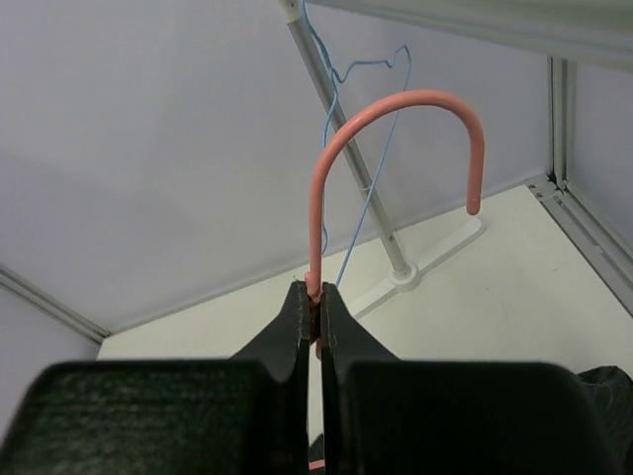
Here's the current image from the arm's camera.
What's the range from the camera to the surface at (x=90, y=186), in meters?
0.731
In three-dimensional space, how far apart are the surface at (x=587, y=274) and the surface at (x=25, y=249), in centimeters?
108.6
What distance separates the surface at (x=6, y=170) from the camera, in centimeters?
69.4
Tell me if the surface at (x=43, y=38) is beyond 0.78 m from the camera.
no
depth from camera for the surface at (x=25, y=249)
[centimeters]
82.5
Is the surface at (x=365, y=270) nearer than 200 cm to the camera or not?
yes
